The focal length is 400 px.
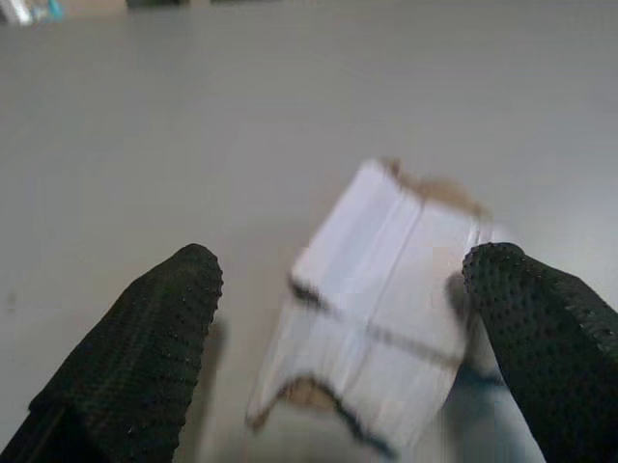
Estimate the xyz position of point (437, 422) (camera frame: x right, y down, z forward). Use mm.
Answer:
(32, 50, 101)

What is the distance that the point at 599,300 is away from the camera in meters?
0.068

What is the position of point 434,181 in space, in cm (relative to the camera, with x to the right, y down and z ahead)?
(5.3, -2.1, 17.3)

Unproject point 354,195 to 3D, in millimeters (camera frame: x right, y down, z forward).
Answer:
(13, -11, 127)

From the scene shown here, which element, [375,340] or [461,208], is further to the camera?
[461,208]

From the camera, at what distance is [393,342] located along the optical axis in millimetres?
98

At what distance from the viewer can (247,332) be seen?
0.121 meters

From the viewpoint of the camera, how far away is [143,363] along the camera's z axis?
6.1 cm

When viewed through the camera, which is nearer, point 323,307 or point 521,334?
point 521,334

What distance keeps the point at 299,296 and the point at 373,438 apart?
0.134 feet

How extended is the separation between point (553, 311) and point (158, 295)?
0.230 feet

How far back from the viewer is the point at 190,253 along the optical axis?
0.093 metres

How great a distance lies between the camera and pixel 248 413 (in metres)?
0.103

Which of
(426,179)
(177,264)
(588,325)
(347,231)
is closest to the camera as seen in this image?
(588,325)

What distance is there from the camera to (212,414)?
104 mm

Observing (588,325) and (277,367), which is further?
(277,367)

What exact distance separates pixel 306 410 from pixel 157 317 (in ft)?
0.179

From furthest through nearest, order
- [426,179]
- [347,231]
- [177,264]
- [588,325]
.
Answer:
[426,179]
[347,231]
[177,264]
[588,325]

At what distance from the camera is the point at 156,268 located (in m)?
0.084

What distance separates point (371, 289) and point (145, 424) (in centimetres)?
6.3

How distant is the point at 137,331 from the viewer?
64 millimetres

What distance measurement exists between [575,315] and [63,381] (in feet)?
0.261

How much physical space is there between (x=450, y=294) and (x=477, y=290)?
11 mm
